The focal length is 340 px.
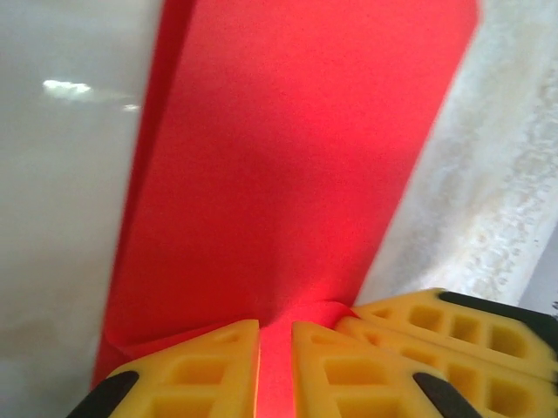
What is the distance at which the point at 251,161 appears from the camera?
7.3 centimetres

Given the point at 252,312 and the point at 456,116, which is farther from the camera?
the point at 456,116

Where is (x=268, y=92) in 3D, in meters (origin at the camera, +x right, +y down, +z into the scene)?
(-0.001, -0.024, 0.069)

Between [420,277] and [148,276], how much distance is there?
148 mm

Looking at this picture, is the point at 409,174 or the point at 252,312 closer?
the point at 252,312

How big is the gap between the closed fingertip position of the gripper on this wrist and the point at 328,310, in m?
0.027

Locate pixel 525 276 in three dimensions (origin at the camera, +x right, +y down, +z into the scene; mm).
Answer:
(355, 91, 478)

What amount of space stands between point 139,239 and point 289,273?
0.046m

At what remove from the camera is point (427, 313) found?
0.107m

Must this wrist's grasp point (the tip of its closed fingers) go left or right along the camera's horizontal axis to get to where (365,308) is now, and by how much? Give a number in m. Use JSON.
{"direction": "right", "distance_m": 0.030}

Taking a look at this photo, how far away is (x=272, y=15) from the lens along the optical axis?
0.064 m

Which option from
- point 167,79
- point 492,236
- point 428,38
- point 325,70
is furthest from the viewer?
point 492,236

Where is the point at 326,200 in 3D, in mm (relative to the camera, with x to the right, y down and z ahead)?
(15, -3, 95)

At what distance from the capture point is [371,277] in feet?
0.445

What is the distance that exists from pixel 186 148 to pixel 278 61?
0.084 feet

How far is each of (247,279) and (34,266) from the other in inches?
1.79

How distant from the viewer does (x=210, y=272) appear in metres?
0.076

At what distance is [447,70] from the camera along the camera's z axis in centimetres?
11.6

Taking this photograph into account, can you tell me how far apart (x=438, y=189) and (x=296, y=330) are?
10.1 cm

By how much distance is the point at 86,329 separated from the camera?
0.206 feet

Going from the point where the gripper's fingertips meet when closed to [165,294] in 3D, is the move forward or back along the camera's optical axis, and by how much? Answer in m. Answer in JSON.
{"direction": "back", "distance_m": 0.023}

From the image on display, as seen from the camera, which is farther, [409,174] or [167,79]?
[409,174]

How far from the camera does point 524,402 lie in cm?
7.9

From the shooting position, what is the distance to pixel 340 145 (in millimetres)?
91

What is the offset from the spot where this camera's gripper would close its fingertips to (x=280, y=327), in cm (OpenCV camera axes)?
(0.1, 0.1, 0.9)

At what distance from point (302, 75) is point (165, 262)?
49 mm

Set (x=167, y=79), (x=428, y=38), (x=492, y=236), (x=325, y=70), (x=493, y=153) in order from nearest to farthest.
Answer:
1. (x=167, y=79)
2. (x=325, y=70)
3. (x=428, y=38)
4. (x=493, y=153)
5. (x=492, y=236)
